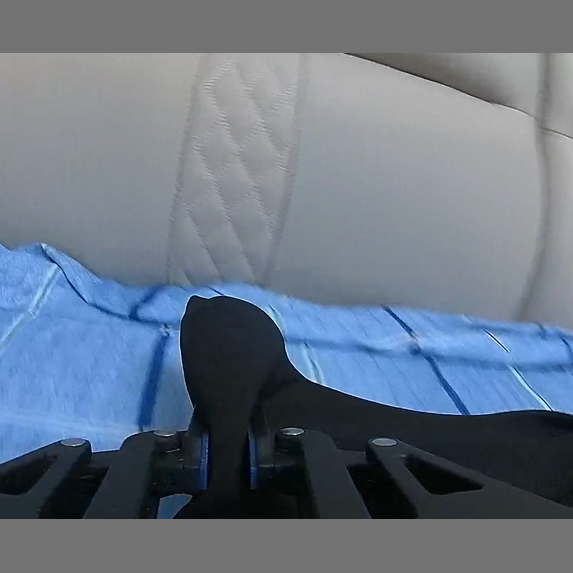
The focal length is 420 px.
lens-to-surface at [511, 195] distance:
0.37m
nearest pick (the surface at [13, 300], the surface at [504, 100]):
the surface at [13, 300]
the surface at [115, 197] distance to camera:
0.30m
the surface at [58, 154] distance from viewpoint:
0.29m
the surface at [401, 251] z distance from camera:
0.34m
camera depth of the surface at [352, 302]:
0.35m
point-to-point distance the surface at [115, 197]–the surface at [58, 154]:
0.06m
